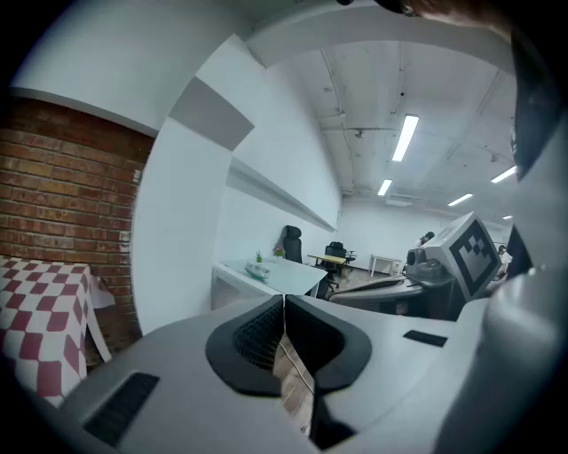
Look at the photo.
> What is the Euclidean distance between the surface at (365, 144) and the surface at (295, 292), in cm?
352.8 centimeters.
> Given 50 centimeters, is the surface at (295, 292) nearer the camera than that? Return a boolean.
False
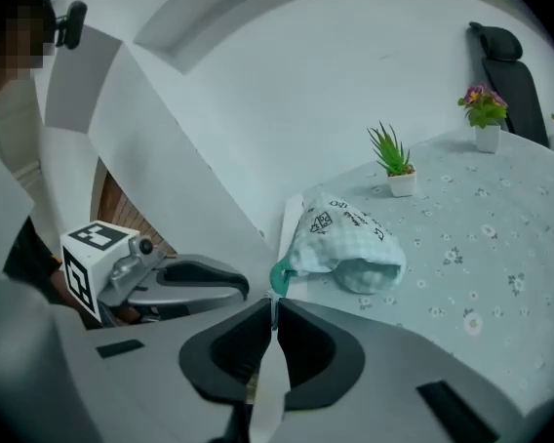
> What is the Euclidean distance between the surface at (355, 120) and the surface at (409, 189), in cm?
29.6 centimeters.
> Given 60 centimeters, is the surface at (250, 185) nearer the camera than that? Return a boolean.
True
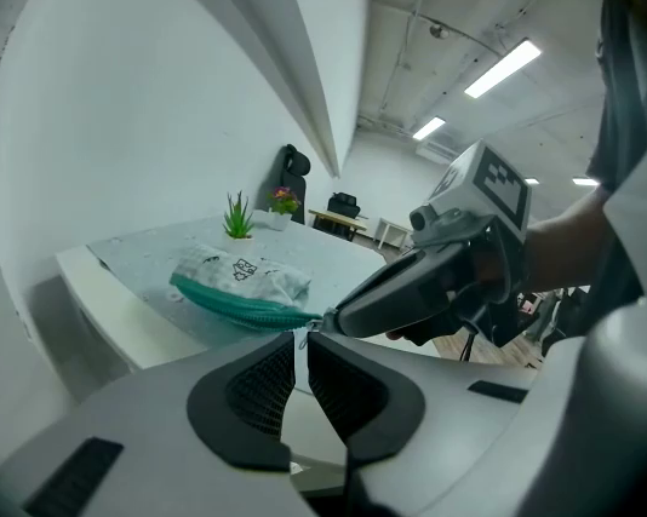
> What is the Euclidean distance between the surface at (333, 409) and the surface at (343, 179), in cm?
526.3 centimeters.
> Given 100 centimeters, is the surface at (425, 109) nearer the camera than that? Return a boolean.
False
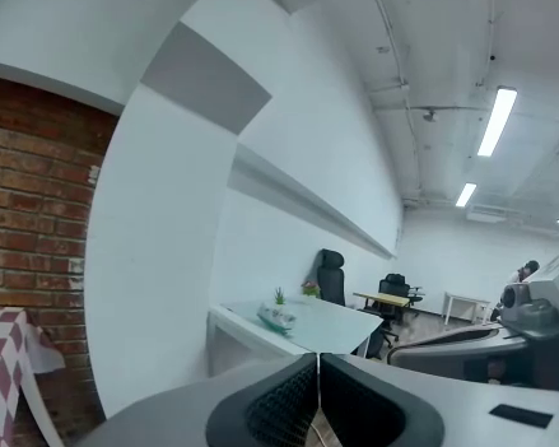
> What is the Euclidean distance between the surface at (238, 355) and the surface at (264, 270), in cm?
52.1 centimeters.
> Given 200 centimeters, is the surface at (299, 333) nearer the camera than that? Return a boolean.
True
